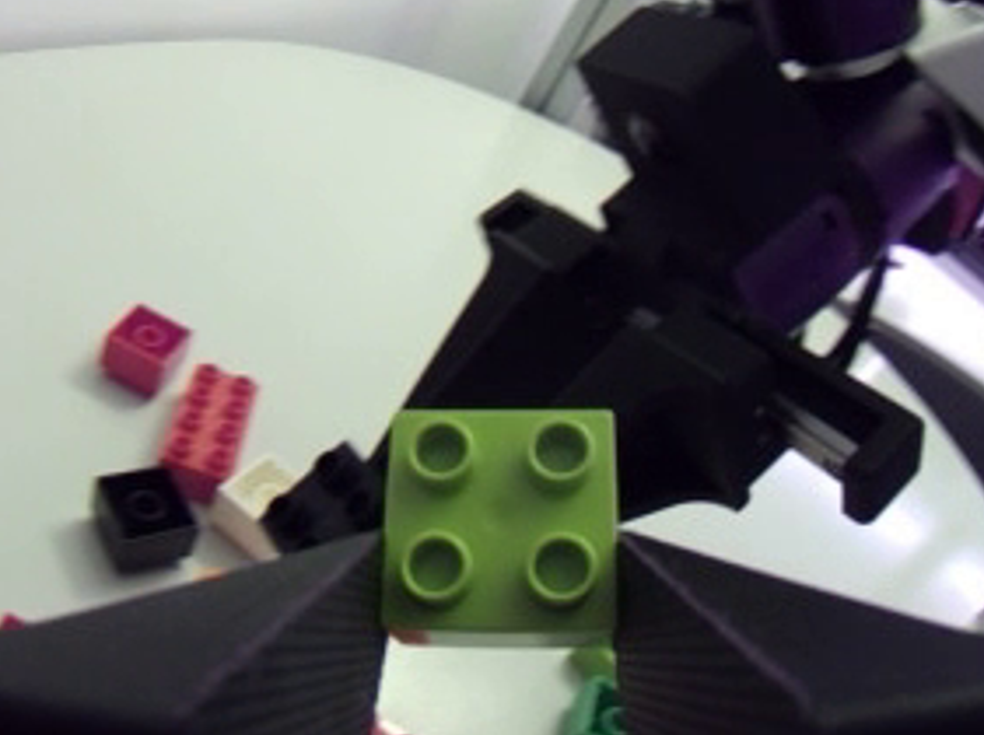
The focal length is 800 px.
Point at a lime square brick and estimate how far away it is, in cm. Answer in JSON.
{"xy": [502, 474], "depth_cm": 11.0}
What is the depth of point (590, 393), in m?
0.182
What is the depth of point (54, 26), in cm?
56.4
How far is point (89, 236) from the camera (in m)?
0.398
